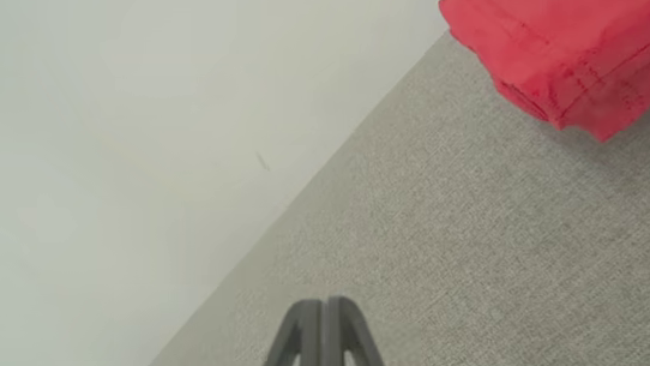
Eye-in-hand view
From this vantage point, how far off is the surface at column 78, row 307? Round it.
Around 27 inches.
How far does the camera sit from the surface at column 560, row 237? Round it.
It's 10 inches away.
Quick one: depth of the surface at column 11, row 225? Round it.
The surface at column 11, row 225 sits about 25 inches away.
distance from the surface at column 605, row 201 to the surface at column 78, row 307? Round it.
Straight line: 24 inches.
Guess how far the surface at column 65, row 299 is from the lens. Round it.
The surface at column 65, row 299 sits about 27 inches away.
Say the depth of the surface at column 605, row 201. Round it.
The depth is 9 inches.
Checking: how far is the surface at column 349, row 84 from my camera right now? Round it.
I'd say 24 inches.
